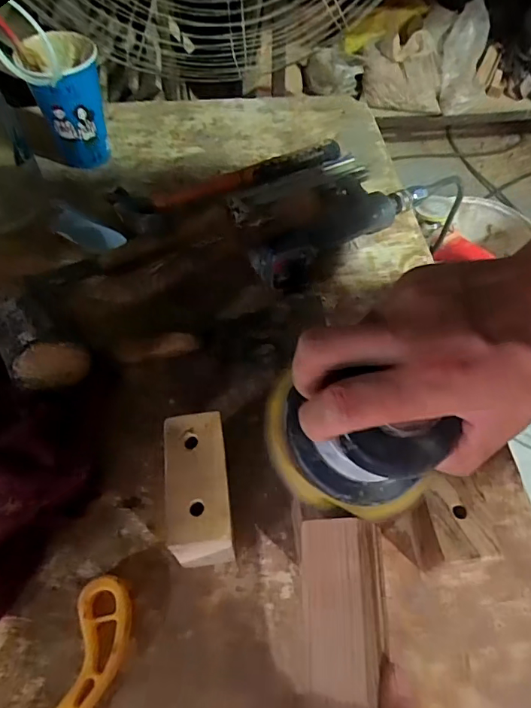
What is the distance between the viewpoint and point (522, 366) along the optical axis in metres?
0.221

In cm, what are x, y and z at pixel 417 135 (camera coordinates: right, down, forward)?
(55.7, -79.6, 179.9)

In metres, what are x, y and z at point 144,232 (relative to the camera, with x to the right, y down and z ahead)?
(-0.127, -0.128, 0.519)

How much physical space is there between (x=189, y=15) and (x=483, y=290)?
0.989 metres

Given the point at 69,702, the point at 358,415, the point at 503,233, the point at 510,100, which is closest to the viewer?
the point at 358,415

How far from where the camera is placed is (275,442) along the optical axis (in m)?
0.319

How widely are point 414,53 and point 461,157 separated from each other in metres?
0.396

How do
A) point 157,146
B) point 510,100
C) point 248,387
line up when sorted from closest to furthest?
point 248,387
point 157,146
point 510,100

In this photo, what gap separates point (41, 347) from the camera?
0.376m

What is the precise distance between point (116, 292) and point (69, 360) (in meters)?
0.077

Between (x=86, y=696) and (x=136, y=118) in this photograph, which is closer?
(x=86, y=696)

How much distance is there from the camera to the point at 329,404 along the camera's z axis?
231 mm

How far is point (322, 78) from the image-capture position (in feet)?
5.344

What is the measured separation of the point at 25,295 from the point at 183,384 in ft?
0.497

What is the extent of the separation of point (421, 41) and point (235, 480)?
171.4 centimetres

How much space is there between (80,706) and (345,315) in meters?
0.378

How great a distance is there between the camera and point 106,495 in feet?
1.299

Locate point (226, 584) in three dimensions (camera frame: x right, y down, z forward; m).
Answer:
(-0.029, 0.170, 0.363)

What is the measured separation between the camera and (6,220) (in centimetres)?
56.4

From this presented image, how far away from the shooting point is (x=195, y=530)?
312 millimetres

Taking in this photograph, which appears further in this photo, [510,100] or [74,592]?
[510,100]

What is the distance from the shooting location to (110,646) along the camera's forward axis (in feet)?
1.118
